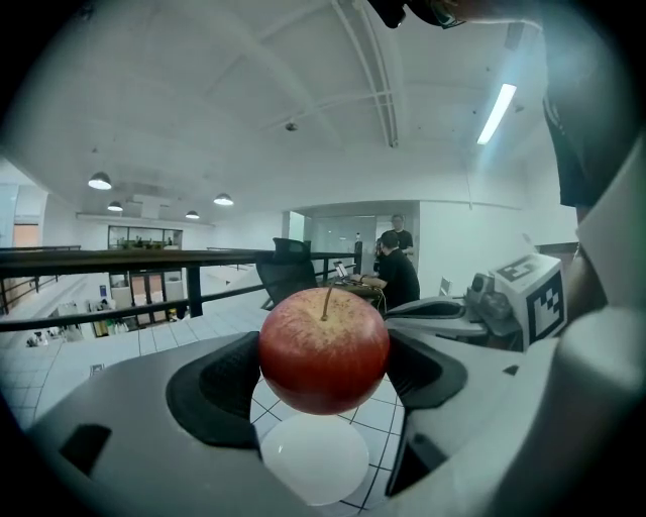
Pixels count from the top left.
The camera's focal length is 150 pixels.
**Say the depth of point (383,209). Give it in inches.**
About 163 inches from the camera.

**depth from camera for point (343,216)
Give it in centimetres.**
I'd estimate 495 centimetres.

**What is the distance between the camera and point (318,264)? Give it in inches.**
The depth is 123 inches.

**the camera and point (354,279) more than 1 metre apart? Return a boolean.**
True

